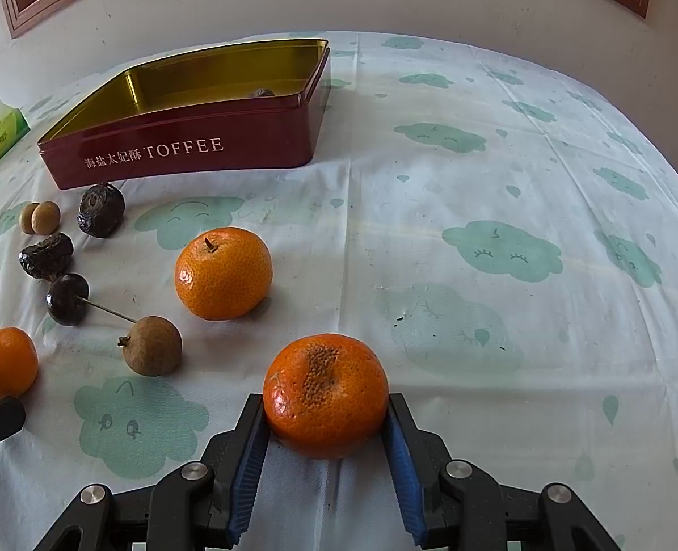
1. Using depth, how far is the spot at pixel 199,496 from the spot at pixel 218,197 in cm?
Straight line: 18 cm.
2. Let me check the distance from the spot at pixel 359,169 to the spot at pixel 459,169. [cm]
Roughly 7 cm.
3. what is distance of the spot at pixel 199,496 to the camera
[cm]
About 6 cm.
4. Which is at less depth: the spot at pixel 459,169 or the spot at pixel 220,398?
Going with the spot at pixel 220,398.
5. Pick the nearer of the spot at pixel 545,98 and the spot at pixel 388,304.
The spot at pixel 388,304, it seems.
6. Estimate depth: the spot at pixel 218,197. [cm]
It's 20 cm away.
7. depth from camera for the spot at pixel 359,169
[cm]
22 cm or so.
